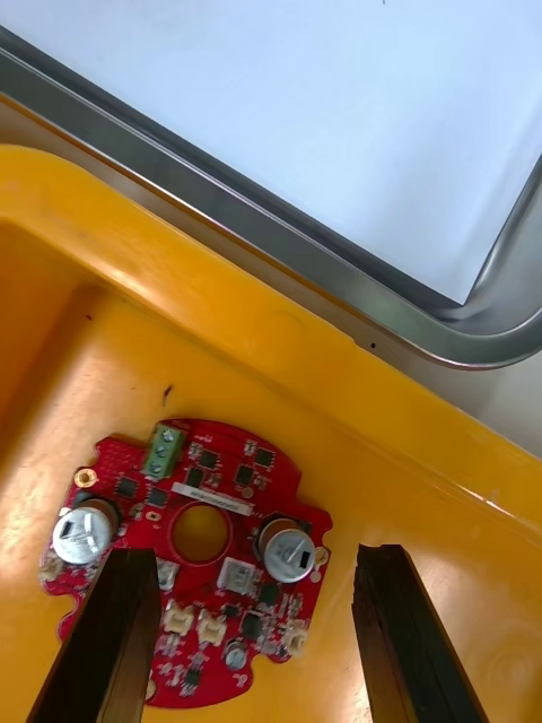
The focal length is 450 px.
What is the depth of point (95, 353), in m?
0.151
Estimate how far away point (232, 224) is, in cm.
12.8
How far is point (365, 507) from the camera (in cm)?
16.1
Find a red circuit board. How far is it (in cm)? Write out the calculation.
Position in the image: (192, 564)
Edge pixels: (55, 521), (314, 607)
Span in pixels = √((314 - 55)² + (607 - 521)²) = 273 px
Actual span ≈ 9.0 cm
Distance from the camera = focal length × actual span / span in pixels = 450 × 9.0 / 273 = 14.8 cm
